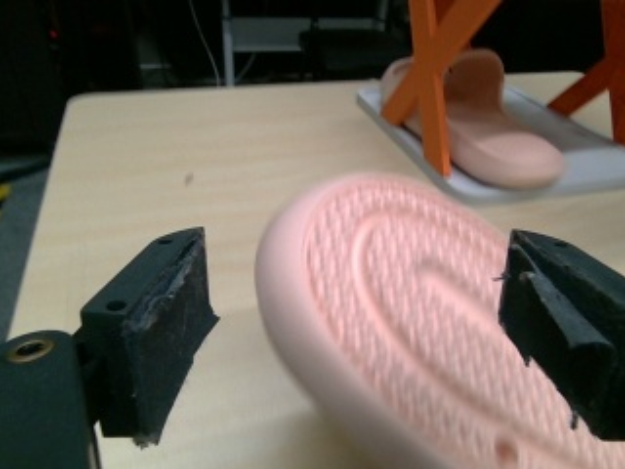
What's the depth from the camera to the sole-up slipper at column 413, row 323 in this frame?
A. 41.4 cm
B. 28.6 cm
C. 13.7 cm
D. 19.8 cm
C. 13.7 cm
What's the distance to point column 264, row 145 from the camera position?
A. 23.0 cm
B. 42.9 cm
B. 42.9 cm
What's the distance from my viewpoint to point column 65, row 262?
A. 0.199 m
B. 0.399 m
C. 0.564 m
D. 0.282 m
D. 0.282 m
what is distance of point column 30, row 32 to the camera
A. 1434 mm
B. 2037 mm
A. 1434 mm
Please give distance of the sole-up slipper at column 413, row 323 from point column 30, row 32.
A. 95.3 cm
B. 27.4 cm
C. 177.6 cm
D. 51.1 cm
C. 177.6 cm
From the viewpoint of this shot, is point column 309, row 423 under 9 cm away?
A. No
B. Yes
A. No
